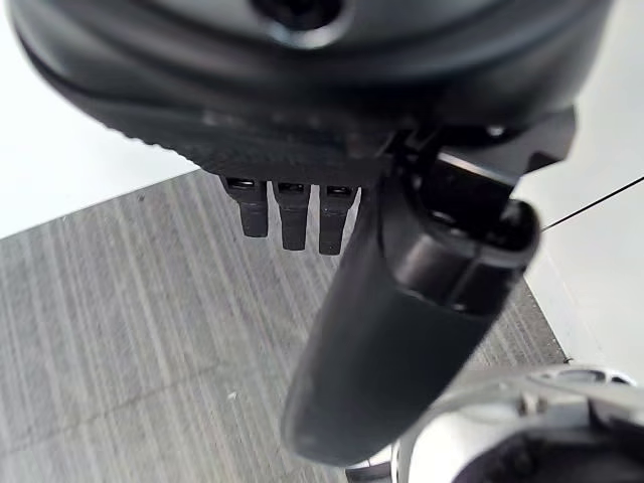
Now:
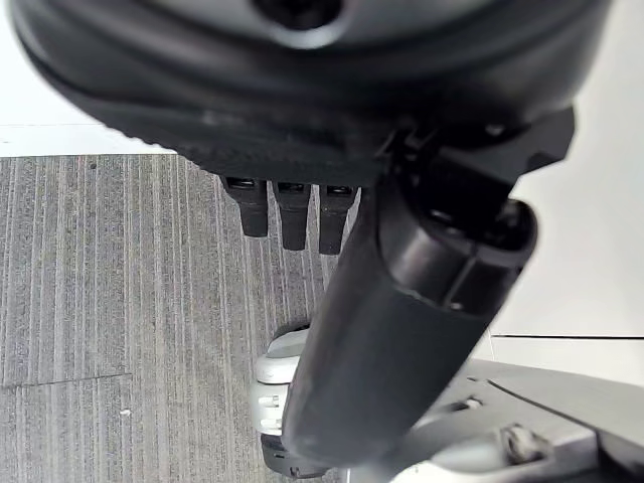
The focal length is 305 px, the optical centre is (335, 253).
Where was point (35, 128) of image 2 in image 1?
[88, 177]
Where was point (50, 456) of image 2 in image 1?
[180, 450]
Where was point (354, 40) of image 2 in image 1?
on the gripper
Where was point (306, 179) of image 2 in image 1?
on the gripper
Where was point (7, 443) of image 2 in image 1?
[142, 450]
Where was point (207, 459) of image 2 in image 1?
hidden
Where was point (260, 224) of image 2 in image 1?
on the gripper
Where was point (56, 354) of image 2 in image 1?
[160, 363]
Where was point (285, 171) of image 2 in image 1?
on the gripper
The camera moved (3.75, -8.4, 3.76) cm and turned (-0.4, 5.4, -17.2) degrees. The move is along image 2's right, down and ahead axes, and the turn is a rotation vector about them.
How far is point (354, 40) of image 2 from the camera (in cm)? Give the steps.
Match in image 1: it moves with the camera, so can't triangulate
Depth ≈ 4.2 cm
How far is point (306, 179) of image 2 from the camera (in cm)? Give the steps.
Match in image 1: it moves with the camera, so can't triangulate
Depth ≈ 7.7 cm
